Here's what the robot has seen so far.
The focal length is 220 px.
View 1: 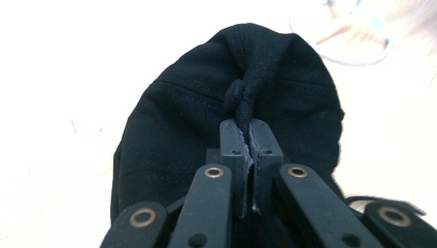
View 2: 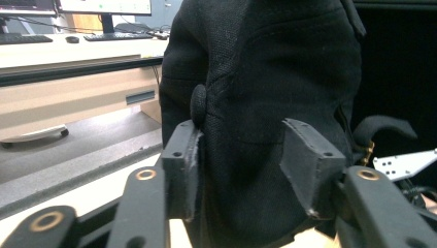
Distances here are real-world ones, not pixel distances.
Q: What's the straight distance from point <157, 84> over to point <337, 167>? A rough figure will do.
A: about 1.58 metres
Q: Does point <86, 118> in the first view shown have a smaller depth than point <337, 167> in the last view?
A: no
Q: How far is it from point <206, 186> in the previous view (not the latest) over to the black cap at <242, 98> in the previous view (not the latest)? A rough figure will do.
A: about 0.07 metres
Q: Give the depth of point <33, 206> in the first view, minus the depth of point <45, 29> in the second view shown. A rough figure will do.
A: -1.41 metres
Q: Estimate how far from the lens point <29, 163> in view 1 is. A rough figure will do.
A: about 0.19 metres
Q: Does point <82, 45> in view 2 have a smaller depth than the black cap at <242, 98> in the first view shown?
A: no
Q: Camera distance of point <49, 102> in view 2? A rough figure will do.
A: about 1.18 metres
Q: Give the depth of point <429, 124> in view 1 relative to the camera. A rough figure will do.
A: about 0.23 metres
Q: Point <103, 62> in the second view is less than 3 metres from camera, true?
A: yes
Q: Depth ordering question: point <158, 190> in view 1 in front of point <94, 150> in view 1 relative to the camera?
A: yes
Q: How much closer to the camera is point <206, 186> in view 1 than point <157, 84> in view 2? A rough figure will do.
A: 1.49 metres
